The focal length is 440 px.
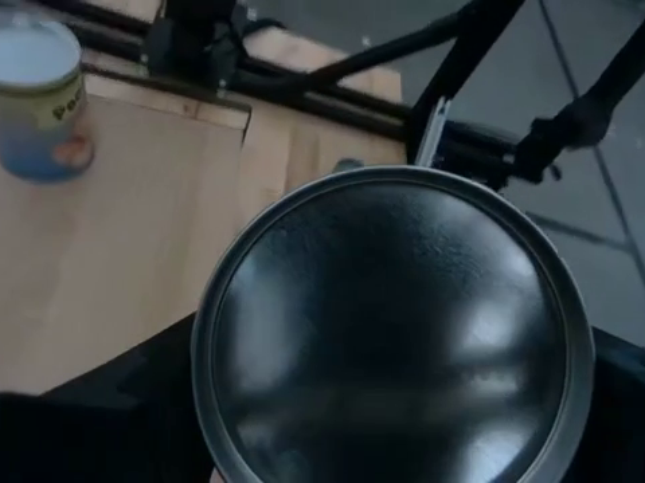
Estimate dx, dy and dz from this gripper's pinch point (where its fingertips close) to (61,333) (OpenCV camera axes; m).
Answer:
(-0.190, 0.041, 0.188)

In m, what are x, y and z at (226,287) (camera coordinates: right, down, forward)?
(-0.017, 0.008, 0.078)

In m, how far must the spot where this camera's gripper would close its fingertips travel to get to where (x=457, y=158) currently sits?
0.702

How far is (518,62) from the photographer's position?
9.150ft

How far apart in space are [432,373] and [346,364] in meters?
0.014

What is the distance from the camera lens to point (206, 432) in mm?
72

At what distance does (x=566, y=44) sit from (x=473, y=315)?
3.889 meters

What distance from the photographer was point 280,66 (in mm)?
694

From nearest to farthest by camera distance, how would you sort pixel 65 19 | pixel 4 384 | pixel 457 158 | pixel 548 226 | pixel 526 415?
pixel 526 415, pixel 4 384, pixel 65 19, pixel 457 158, pixel 548 226

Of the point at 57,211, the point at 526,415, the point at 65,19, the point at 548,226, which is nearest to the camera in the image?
the point at 526,415

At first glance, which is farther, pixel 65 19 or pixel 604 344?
pixel 65 19

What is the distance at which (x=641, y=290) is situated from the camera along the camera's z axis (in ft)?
6.670

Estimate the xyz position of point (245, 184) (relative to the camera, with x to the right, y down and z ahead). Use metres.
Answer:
(-0.102, -0.076, 0.588)

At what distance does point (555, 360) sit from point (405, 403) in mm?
26

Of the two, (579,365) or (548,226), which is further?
(548,226)

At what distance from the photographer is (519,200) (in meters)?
2.074

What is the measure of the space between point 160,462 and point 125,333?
10.66 inches

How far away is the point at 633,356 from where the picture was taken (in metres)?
0.071

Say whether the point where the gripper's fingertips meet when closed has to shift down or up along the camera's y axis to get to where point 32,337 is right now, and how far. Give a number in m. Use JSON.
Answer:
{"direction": "down", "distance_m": 0.043}

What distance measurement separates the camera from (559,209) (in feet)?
7.026

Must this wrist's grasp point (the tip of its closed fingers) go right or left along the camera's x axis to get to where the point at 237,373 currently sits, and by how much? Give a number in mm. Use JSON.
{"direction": "left", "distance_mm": 30}

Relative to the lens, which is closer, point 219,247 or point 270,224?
point 270,224

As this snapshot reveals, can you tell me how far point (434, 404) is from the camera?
70 millimetres

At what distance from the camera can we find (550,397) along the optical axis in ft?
0.223

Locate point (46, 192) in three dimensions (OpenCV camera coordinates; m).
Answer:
(-0.210, -0.037, 0.340)

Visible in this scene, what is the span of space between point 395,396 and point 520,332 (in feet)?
0.079

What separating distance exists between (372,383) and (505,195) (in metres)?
2.193
